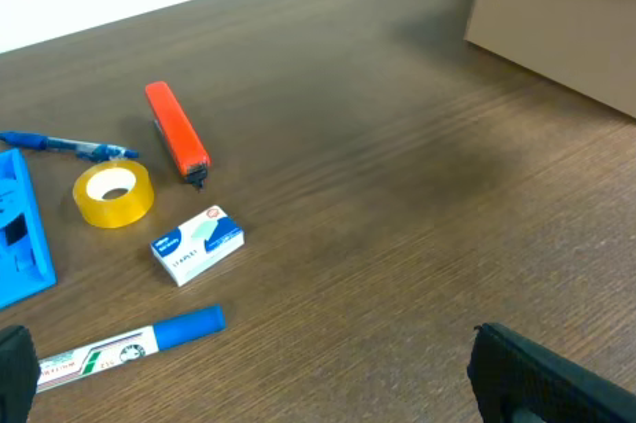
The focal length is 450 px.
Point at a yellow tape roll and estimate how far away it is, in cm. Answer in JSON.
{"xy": [116, 175], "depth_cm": 33.1}
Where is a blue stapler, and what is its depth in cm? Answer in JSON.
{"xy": [0, 254], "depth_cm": 28.8}
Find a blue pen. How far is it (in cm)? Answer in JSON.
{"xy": [98, 153], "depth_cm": 36.6}
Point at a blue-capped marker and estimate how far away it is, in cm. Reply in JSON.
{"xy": [186, 327], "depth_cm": 24.2}
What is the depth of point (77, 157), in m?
0.374
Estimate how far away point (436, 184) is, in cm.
32.7
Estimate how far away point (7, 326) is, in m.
0.268
